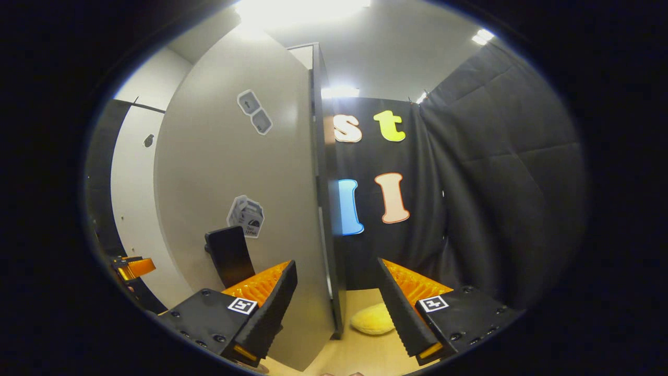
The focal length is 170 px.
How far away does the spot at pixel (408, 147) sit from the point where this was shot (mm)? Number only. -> 990
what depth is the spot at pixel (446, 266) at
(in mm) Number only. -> 741
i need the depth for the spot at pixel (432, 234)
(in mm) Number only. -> 854
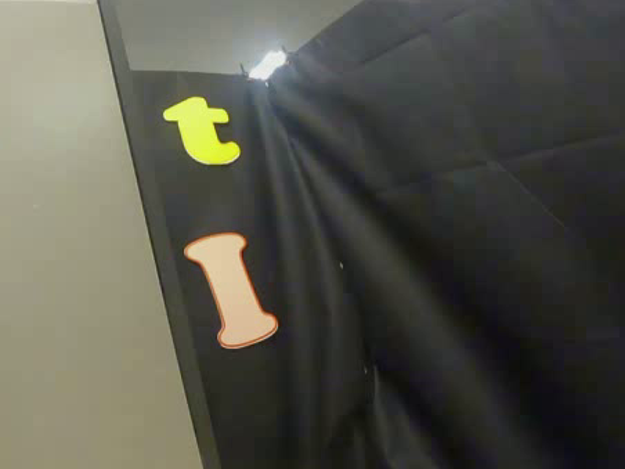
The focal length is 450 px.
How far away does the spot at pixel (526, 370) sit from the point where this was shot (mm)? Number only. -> 790
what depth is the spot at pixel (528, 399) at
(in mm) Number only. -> 776
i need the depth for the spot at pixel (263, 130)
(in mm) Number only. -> 1391
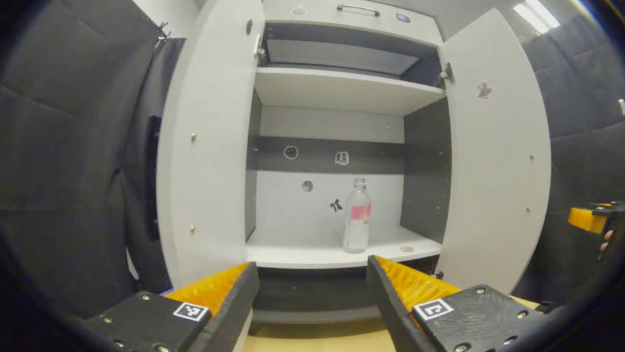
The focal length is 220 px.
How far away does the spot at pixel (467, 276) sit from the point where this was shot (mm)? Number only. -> 338
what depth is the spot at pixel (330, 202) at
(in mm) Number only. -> 725
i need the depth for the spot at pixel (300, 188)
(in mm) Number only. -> 709
